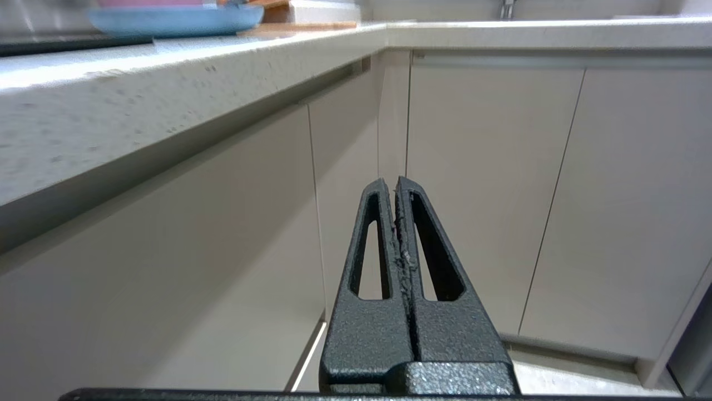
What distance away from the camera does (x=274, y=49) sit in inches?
11.09

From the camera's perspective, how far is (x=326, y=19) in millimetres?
859

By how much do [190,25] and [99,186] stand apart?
0.773ft

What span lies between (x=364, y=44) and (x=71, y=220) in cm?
44.8

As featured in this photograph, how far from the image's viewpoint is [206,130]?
28.4cm

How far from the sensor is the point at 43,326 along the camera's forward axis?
176 millimetres

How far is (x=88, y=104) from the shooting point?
0.15 metres

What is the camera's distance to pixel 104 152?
6.31 inches

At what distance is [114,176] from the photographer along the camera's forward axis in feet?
0.72

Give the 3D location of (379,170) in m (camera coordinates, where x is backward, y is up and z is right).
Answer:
(-0.833, 0.084, 0.060)

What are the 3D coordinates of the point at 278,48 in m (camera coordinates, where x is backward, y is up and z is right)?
(-0.289, 0.127, -0.059)

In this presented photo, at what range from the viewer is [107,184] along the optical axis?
214mm

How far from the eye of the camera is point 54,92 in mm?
136

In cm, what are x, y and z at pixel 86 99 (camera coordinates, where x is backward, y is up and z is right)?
(-14.8, 4.4, -10.9)
